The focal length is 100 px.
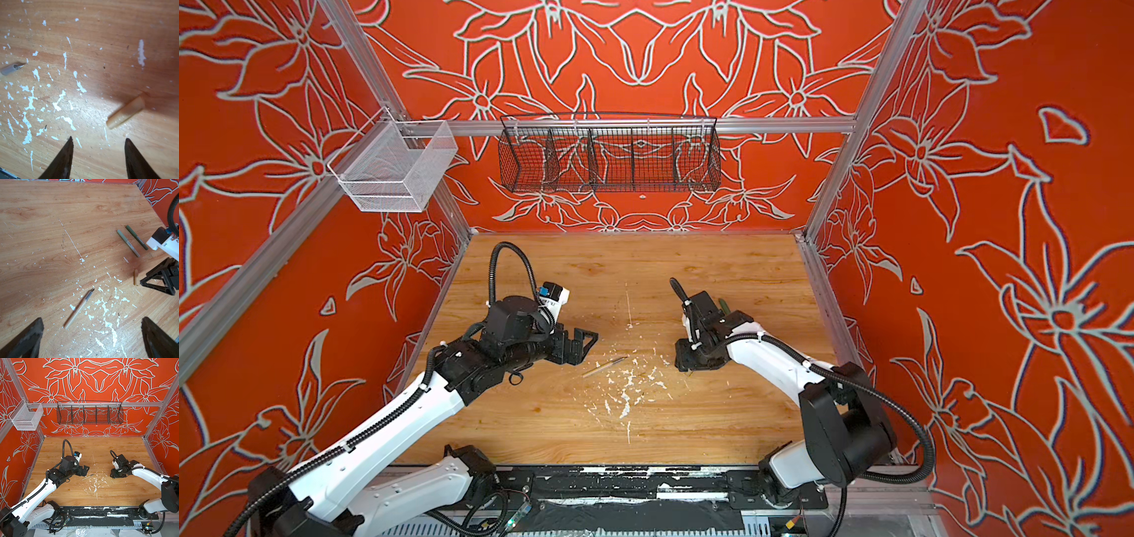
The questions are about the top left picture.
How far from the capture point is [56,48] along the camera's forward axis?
0.492ft

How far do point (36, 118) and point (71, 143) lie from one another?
130 millimetres

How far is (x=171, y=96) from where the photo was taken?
4.35 inches

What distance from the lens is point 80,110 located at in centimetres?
15.9

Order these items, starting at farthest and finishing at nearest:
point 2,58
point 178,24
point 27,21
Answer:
point 2,58 > point 27,21 > point 178,24

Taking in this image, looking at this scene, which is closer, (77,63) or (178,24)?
(178,24)

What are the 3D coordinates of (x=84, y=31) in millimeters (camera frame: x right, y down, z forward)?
(-6, -71, 130)

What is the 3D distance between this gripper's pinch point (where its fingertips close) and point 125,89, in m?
0.070

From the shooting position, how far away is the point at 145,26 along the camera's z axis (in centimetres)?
10.5

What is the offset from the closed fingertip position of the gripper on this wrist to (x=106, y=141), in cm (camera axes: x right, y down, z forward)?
(1.8, 2.7, 6.0)

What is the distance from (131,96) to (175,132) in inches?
2.66

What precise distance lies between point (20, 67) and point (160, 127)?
0.752 feet

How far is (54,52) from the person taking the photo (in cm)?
15.3

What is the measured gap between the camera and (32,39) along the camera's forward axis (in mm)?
161

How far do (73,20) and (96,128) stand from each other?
147 millimetres

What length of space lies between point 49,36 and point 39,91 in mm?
84

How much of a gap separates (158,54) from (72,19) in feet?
0.376

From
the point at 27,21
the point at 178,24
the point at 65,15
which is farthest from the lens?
the point at 27,21

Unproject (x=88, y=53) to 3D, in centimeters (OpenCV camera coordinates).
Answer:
(-0.1, -4.6, 13.5)

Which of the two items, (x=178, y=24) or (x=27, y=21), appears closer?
(x=178, y=24)

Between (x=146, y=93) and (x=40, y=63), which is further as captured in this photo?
(x=40, y=63)

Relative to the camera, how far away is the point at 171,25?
3.80 inches

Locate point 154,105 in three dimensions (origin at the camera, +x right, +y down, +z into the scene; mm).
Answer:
(83, 19, 120)

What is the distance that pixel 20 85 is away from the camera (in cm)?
19.0

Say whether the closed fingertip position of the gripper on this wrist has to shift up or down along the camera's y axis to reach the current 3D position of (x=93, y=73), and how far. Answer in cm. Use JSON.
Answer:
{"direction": "up", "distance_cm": 6.9}

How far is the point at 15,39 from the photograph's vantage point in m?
0.172

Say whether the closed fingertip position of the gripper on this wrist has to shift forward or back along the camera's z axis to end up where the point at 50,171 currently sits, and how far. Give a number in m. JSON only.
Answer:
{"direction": "back", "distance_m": 0.031}
